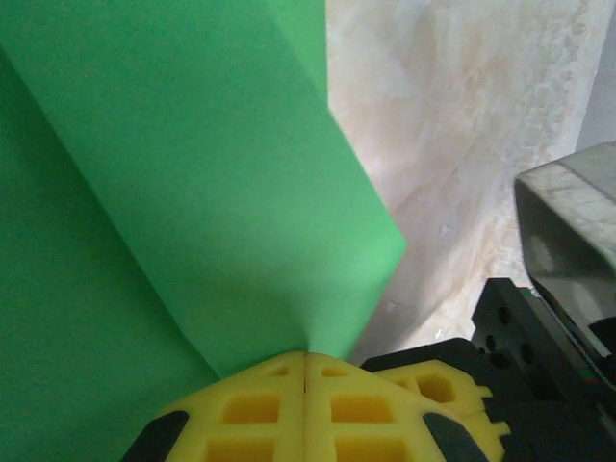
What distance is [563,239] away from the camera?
8.4cm

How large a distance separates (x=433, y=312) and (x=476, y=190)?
0.072 meters

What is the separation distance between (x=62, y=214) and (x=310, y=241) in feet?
0.201

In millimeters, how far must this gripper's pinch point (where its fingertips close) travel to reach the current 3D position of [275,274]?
25

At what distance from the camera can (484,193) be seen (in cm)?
22.4

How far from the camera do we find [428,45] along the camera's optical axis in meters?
0.128

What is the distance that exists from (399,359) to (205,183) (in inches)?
3.55

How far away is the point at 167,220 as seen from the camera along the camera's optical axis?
76mm

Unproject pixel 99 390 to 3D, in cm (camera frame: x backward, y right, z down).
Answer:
(-6.8, -3.7, 2.8)

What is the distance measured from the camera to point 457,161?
0.176 m

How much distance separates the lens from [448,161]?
167 millimetres

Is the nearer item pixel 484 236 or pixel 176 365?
pixel 176 365

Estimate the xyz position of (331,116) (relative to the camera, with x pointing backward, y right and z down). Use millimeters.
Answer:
(-99, 8, -31)

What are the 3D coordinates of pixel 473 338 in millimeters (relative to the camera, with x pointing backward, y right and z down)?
(-154, 70, 43)

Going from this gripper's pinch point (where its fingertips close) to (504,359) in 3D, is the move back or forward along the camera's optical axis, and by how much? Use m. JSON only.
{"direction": "forward", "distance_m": 0.031}

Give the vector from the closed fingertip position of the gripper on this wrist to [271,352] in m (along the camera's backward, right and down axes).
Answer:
(-0.013, -0.009, -0.001)

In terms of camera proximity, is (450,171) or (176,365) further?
(450,171)

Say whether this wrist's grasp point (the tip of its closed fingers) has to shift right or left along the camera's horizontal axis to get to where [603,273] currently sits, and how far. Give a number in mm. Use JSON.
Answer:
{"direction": "right", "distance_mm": 60}

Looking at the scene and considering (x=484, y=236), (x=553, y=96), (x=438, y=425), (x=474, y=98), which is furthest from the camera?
(x=553, y=96)

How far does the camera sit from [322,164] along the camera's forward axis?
100 mm

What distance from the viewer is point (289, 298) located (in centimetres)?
10.5

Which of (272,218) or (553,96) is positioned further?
(553,96)

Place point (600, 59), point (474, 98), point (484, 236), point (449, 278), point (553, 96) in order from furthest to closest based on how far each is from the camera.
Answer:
point (600, 59)
point (553, 96)
point (484, 236)
point (449, 278)
point (474, 98)

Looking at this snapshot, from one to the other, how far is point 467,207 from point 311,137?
0.139 metres

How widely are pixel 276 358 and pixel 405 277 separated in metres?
0.092

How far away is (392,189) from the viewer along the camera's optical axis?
13.3cm

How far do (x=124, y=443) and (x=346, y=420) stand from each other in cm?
4.5
